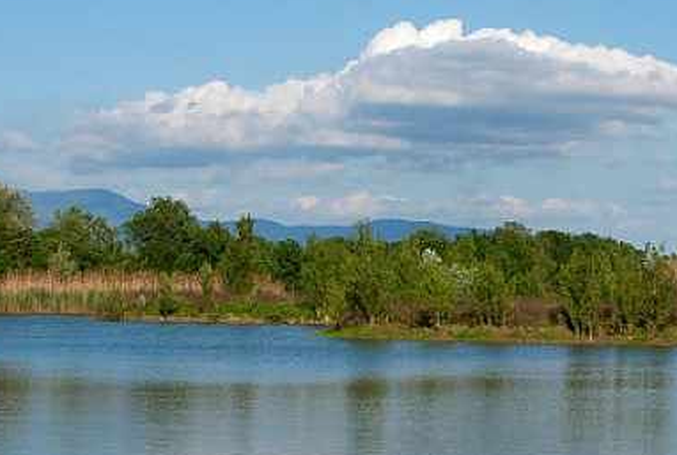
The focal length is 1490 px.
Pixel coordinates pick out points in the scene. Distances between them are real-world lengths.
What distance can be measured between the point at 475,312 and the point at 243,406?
106 ft

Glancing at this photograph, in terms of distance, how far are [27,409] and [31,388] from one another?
5.49 meters

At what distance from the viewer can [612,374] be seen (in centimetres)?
4527

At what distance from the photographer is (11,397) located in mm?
36315

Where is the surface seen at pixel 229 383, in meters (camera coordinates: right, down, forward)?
(-3.02, 4.32, 41.56)

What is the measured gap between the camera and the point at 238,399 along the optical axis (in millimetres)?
36487

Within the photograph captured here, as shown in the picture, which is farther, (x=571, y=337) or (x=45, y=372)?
(x=571, y=337)

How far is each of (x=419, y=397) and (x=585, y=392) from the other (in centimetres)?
486

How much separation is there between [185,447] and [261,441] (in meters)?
1.60

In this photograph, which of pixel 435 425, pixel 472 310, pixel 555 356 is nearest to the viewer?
pixel 435 425

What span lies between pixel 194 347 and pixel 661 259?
2041 centimetres

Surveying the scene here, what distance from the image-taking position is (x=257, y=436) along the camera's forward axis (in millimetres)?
28724

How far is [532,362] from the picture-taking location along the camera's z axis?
5089cm

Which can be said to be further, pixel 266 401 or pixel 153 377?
pixel 153 377

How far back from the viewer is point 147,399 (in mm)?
36256

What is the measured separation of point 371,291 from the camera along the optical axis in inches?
2692

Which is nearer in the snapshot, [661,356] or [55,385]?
[55,385]

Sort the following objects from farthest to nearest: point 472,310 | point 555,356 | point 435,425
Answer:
1. point 472,310
2. point 555,356
3. point 435,425

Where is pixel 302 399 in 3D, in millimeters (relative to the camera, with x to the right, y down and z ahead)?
(-889, 4211, 36724)

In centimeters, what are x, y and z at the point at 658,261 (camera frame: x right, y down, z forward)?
(1354, 143, 6317)

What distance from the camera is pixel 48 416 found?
3200cm

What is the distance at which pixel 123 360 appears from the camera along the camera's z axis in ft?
169

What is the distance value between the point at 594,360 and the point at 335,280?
70.9 ft
